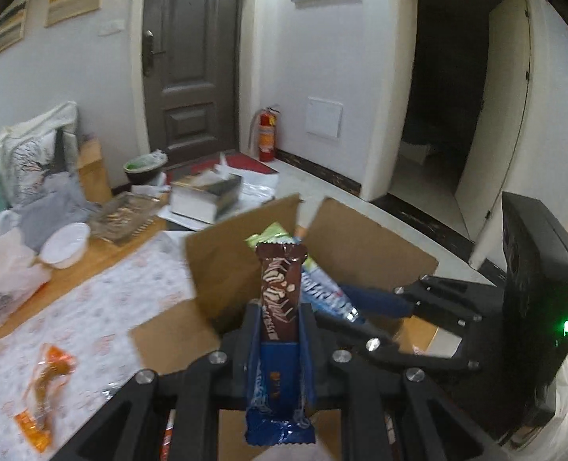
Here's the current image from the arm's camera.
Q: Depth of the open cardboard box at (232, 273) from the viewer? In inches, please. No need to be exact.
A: 10 in
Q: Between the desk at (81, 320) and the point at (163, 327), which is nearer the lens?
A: the point at (163, 327)
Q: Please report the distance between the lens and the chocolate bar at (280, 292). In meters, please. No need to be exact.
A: 0.13 m
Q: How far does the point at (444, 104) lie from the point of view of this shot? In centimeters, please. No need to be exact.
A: 208 cm
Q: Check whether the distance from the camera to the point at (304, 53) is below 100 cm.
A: no
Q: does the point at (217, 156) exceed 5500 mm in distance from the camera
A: no
